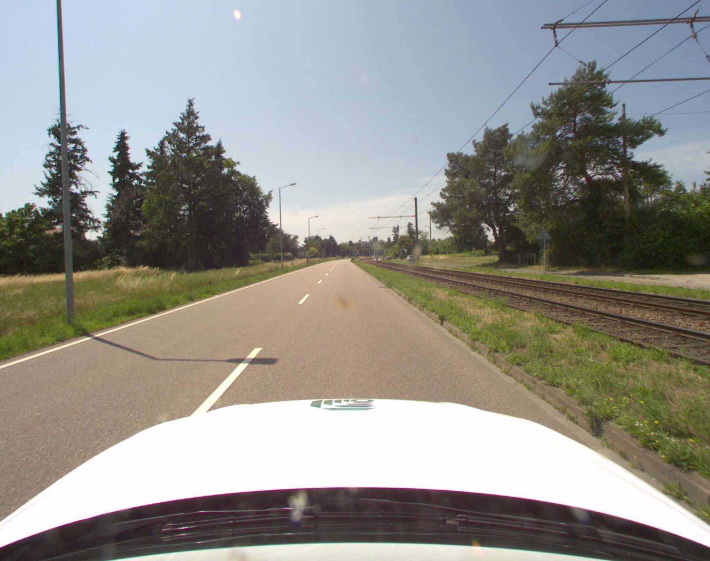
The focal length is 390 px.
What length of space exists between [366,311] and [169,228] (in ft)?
145

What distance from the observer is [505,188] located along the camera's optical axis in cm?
4250

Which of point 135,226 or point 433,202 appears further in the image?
point 135,226

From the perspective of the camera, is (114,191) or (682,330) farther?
(114,191)

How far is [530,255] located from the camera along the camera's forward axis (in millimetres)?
43846

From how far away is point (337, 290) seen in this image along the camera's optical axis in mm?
16291

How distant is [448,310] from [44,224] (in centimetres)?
6190

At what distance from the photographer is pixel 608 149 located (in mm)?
25593

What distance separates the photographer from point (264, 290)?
1691cm

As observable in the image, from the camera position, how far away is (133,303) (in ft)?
34.5

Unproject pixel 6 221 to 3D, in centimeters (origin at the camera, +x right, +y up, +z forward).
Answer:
(-4241, 707, 4459)

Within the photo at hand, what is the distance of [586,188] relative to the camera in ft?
105

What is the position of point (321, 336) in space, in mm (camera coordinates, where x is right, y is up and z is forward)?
(-652, -1008, 7177)

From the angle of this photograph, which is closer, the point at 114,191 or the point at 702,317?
the point at 702,317

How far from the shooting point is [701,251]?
27.0 metres

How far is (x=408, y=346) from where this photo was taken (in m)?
6.38

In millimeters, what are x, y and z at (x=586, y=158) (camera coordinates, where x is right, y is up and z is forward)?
(15620, 8235, 26593)

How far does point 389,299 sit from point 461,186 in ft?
125

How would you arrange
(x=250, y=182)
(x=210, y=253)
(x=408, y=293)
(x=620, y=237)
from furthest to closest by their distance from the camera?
(x=250, y=182) → (x=210, y=253) → (x=620, y=237) → (x=408, y=293)

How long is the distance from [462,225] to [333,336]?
4728 cm

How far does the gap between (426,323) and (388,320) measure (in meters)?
0.87

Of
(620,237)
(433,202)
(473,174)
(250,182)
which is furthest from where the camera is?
(250,182)

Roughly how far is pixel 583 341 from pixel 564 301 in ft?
25.4
